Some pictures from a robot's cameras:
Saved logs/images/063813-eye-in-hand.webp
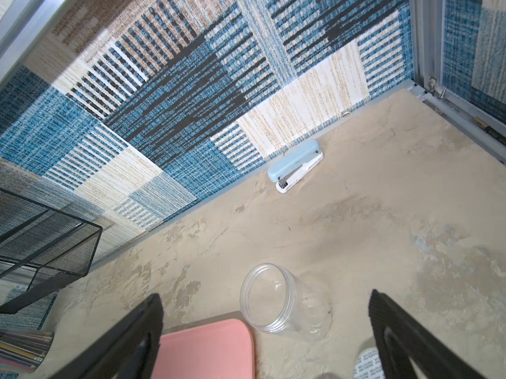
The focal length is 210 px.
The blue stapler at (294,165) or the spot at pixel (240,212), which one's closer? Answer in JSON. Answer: {"result": "blue stapler at (294,165)"}
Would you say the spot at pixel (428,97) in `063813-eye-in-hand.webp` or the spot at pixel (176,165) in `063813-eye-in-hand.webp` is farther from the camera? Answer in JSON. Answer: {"result": "spot at pixel (176,165) in `063813-eye-in-hand.webp`"}
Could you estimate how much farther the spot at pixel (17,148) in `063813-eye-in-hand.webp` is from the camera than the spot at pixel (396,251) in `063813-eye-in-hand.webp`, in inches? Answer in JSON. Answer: {"result_in": 8.1}
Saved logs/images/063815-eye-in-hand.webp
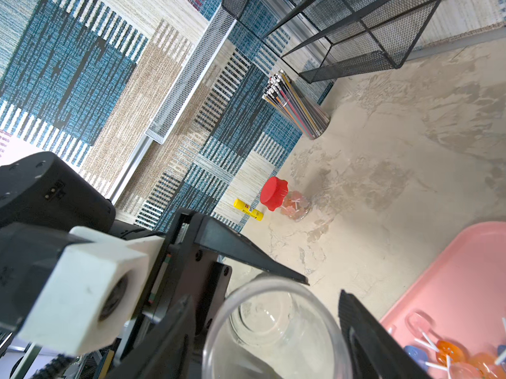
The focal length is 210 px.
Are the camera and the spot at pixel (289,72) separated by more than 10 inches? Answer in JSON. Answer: {"result": true}
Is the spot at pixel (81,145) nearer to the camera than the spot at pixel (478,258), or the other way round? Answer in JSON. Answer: {"result": "spot at pixel (478,258)"}
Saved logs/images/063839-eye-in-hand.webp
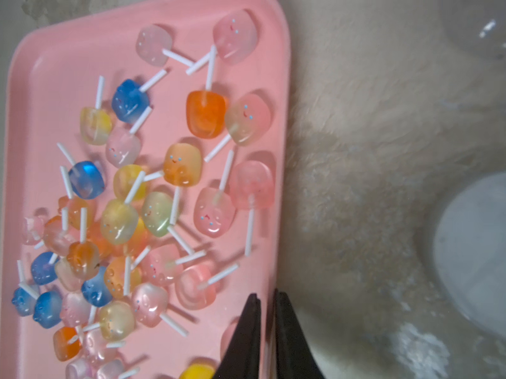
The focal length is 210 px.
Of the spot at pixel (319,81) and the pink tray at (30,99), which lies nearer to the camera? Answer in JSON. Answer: {"result": "spot at pixel (319,81)"}
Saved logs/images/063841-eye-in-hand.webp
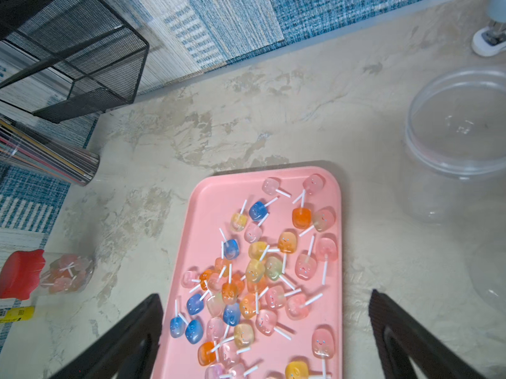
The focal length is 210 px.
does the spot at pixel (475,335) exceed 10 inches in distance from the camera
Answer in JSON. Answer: {"result": false}
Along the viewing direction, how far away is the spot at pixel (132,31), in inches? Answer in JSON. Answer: {"result_in": 15.4}
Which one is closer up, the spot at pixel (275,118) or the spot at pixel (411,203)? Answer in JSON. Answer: {"result": "spot at pixel (411,203)"}
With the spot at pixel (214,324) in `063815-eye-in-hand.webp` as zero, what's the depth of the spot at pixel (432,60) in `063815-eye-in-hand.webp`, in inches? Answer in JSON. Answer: {"result_in": 12.0}
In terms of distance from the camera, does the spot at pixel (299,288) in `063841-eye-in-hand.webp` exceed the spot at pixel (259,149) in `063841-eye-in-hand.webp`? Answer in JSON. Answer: {"result": false}
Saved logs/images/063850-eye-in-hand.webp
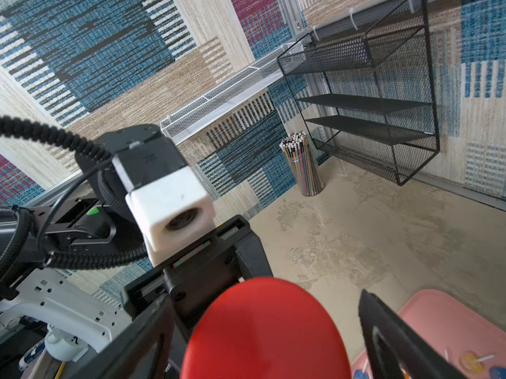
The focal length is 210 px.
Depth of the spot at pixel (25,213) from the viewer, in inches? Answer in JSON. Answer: {"result_in": 10.3}
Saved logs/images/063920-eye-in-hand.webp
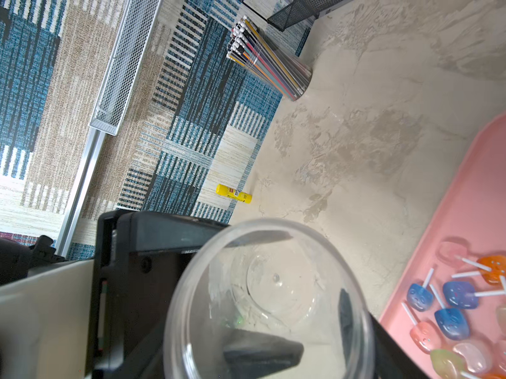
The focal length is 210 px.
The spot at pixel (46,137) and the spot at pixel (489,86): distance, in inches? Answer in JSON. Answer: {"result_in": 31.8}
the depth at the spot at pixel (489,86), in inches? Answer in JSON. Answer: {"result_in": 7.8}
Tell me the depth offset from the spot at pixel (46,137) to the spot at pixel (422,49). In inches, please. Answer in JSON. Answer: {"result_in": -10.7}
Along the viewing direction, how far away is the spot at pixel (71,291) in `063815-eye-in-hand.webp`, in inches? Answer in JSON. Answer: {"result_in": 3.1}
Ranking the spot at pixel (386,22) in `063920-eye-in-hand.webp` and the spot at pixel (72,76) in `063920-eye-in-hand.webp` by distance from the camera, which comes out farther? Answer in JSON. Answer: {"result": "spot at pixel (72,76) in `063920-eye-in-hand.webp`"}
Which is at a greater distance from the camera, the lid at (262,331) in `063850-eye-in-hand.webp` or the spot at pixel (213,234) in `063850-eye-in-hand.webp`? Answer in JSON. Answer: {"result": "spot at pixel (213,234) in `063850-eye-in-hand.webp`"}
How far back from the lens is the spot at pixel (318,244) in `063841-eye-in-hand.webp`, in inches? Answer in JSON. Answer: {"result_in": 8.8}
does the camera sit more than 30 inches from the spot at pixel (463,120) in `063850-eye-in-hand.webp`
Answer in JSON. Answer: {"result": false}
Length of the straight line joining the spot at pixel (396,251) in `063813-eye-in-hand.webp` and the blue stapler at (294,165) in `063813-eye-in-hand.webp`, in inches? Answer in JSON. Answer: {"result_in": 7.9}
